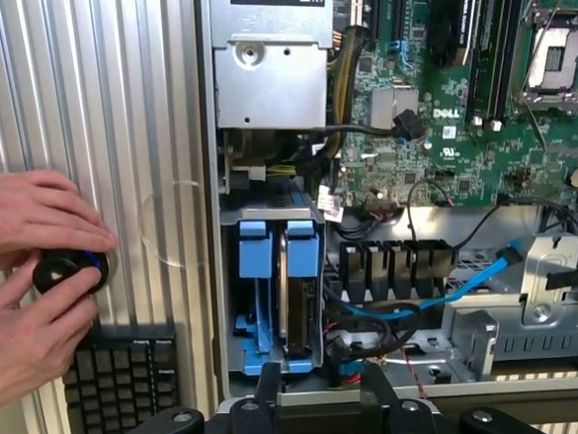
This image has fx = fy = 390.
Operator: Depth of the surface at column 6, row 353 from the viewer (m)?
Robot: 0.31 m.
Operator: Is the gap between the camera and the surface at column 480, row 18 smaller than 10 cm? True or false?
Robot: False.
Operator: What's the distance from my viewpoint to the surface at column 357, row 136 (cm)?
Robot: 38 cm.
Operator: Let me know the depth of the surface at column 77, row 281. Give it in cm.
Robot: 35 cm.
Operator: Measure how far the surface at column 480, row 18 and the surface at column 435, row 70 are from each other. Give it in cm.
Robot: 6 cm.
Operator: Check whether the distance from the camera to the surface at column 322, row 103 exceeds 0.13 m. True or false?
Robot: True.
